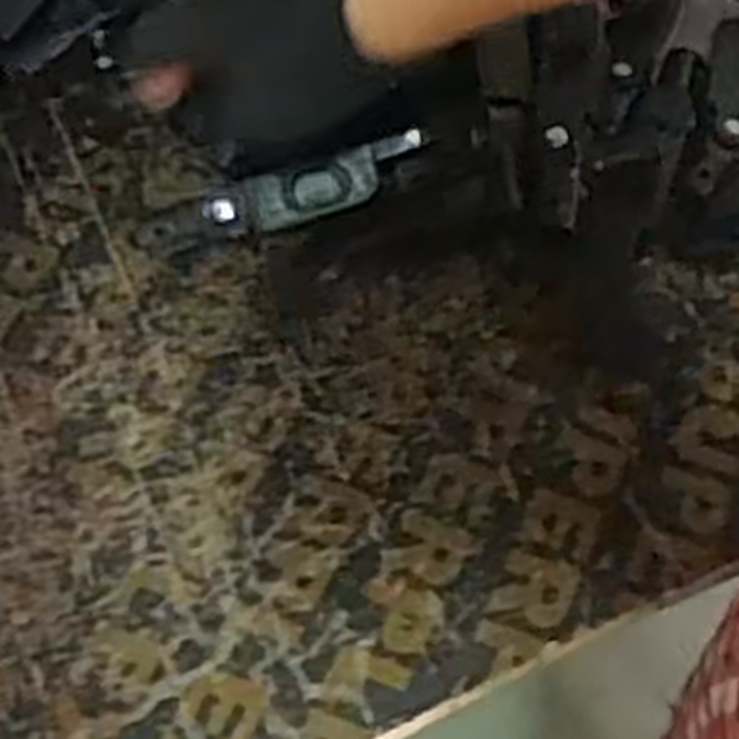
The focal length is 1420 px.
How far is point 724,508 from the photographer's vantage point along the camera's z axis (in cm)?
56.0

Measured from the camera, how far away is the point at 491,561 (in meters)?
0.560

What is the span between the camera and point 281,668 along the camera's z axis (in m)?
0.545

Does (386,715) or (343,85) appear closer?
(386,715)

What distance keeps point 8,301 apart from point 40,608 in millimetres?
146

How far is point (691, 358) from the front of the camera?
1.968ft

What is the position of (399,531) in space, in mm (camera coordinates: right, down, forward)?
(12, 64, 571)

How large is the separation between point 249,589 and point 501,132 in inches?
8.36

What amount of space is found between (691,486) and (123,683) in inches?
9.15

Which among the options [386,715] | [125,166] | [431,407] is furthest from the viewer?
[125,166]

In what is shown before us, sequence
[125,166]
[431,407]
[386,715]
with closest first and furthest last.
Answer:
[386,715]
[431,407]
[125,166]

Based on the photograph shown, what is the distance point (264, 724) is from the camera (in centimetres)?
53.3

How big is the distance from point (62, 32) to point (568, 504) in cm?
31.5

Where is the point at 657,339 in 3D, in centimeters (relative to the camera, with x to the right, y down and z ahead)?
(12.4, -1.3, 60.6)

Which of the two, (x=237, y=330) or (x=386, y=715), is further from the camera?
(x=237, y=330)

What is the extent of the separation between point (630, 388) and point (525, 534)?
0.081 meters

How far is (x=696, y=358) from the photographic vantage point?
599mm

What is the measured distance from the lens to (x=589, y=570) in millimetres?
553

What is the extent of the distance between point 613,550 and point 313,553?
11.9cm

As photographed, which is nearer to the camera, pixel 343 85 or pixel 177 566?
pixel 177 566

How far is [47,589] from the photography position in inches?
22.35

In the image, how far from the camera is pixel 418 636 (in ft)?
1.788

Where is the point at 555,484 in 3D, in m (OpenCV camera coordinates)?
(0.076, 0.047, 0.575)
